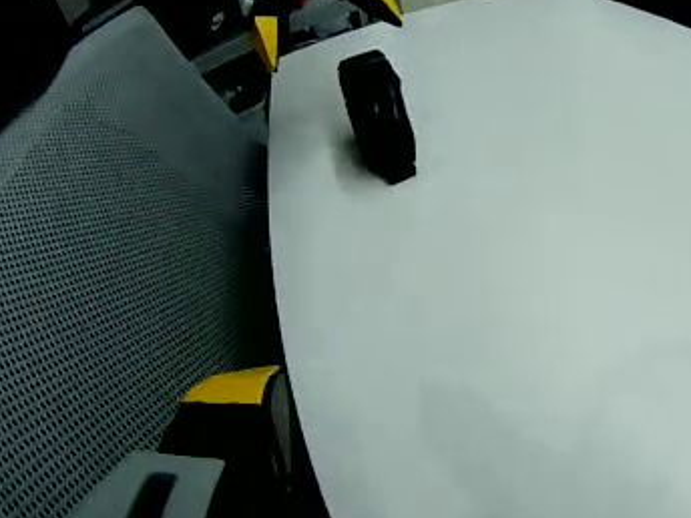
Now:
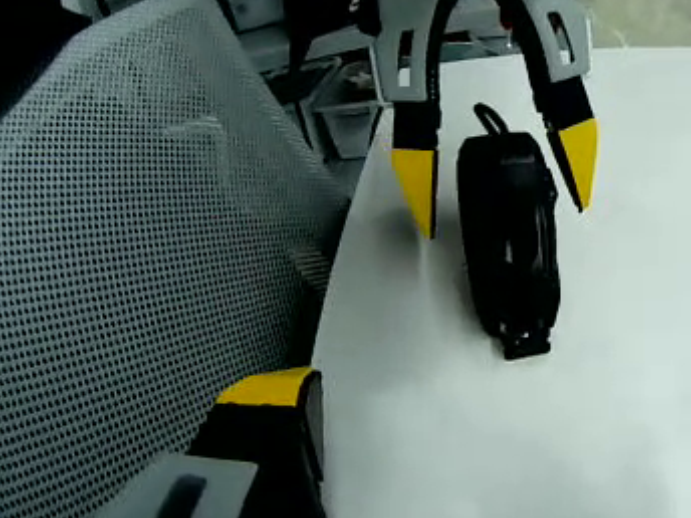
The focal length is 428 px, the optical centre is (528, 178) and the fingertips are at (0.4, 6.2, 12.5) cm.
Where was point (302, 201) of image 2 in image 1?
[240, 168]
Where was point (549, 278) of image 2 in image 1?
[403, 126]
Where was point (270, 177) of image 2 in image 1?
[217, 157]
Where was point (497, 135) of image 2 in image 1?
[359, 55]
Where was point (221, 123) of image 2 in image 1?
[175, 114]
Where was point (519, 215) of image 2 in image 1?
[380, 90]
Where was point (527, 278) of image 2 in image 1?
[390, 122]
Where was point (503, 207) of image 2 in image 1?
[368, 86]
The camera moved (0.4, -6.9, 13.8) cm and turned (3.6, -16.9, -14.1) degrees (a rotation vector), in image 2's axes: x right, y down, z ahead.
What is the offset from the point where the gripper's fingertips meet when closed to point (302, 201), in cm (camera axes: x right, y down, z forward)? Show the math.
In image 1: (240, 168)
Lens distortion: too large to triangulate
Estimated depth ≈ 27.8 cm
Right of the camera ≈ -16.4 cm
Down from the camera ≈ 1.7 cm
Offset = (right, down, depth) − fingertips = (-16.4, 1.7, 27.8) − (0.4, 6.2, 12.5) = (-16.8, -4.5, 15.3) cm
Is that point where the fingertips would close? no
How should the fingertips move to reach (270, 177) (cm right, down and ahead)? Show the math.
In image 1: (217, 157)
Lens distortion: too large to triangulate
Estimated depth ≈ 25.3 cm
Right of the camera ≈ -17.6 cm
Down from the camera ≈ -0.1 cm
Offset = (right, down, depth) − fingertips = (-17.6, -0.1, 25.3) − (0.4, 6.2, 12.5) = (-18.0, -6.3, 12.8) cm
Is that point where the fingertips would close? no
